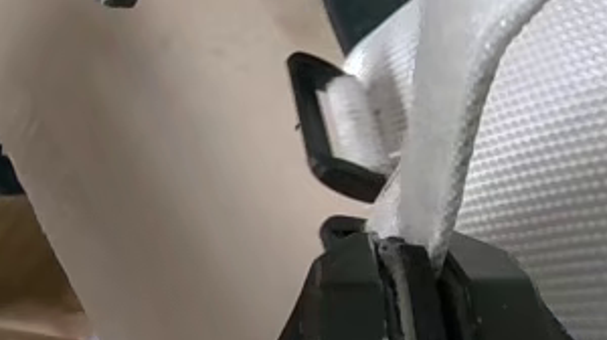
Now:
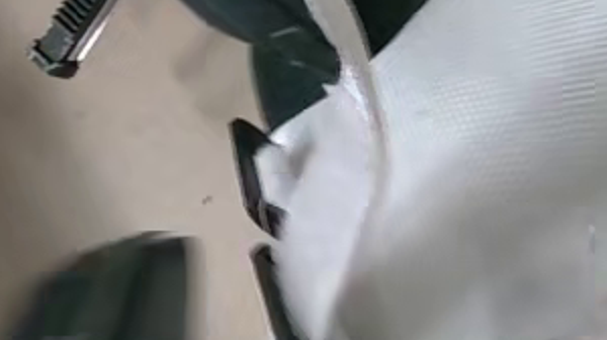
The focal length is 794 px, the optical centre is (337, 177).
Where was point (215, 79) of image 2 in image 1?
out of view
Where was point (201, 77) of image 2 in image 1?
out of view
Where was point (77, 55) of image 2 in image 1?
out of view
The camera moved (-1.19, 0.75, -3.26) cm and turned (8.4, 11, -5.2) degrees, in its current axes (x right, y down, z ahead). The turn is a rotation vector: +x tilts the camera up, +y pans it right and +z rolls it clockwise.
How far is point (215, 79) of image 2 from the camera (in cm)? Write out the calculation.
Same point in image 1: out of view, so can't triangulate
Depth: about 25.6 cm
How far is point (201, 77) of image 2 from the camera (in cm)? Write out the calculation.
Same point in image 1: out of view, so can't triangulate
Depth: about 26.0 cm
